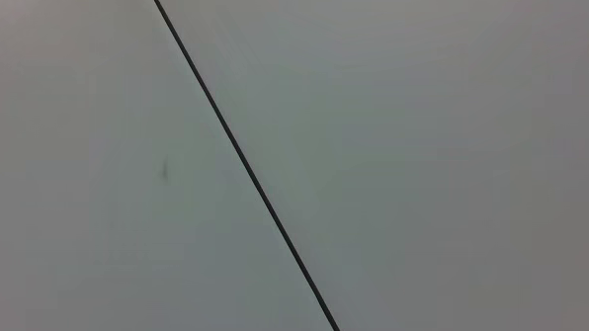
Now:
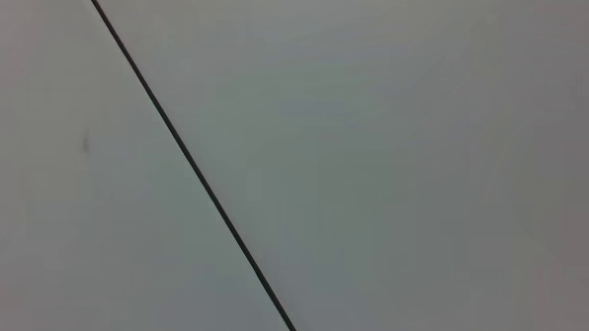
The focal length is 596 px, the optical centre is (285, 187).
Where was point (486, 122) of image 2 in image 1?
[550, 164]
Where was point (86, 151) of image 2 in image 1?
[164, 178]
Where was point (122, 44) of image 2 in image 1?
[200, 79]
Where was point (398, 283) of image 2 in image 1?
[458, 318]
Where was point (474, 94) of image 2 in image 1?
[539, 136]
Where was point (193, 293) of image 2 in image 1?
[258, 317]
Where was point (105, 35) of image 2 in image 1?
[185, 70]
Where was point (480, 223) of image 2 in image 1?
[542, 264]
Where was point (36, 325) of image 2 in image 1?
out of view
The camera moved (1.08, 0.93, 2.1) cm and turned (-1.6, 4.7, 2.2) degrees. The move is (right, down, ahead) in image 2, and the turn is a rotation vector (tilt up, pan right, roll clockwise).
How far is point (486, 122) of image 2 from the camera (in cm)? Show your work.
Same point in image 1: (550, 164)
Lens distortion: small
Corrected for the turn = (550, 164) rotated by (1.6, -4.7, -2.2) degrees = (492, 139)
Shift in y = 139 - 122 = 17 px
Pixels from centre = 139 - 187 = -48 px
Depth = (focal length · move down - pixels from centre · move ahead) / shift = (596 · 0.93 - (-48) · 2.1) / 17 = (554.28 - (-100.8)) / 17 = 655.08 / 17 = 38.5 cm
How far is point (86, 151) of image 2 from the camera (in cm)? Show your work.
Same point in image 1: (164, 178)
Lens distortion: small
Corrected for the turn = (164, 178) rotated by (1.6, -4.7, -2.2) degrees = (111, 167)
Shift in x = 111 - 86 = 25 px
Pixels from centre = 111 - 285 = -174 px
Depth = (focal length · move right - pixels from centre · move ahead) / shift = (596 · 1.08 - (-174) · 2.1) / 25 = (643.68 - (-365.4)) / 25 = 1009.08 / 25 = 40.4 cm
